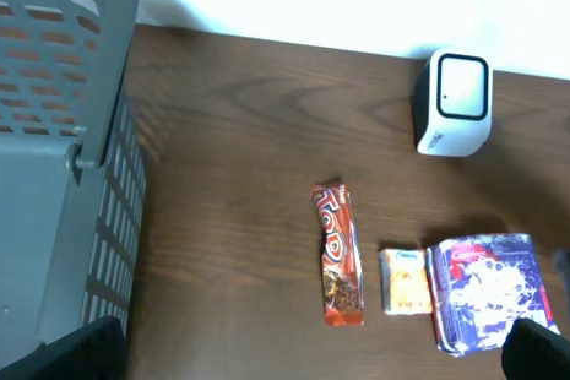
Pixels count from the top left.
gripper to the snack at <342, 283>: go left or go right?

Right

The snack at <342, 283>: how far in front of the fingers, along the direction the hand points? Round it.

Approx. 30 centimetres

